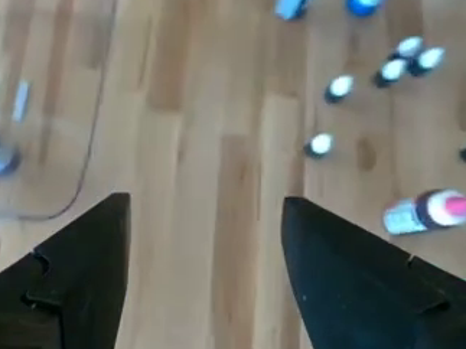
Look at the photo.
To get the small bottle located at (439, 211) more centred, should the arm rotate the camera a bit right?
yes

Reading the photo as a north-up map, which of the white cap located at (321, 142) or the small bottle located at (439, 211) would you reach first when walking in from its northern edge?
the white cap

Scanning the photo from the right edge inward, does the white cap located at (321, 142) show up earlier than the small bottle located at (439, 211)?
no

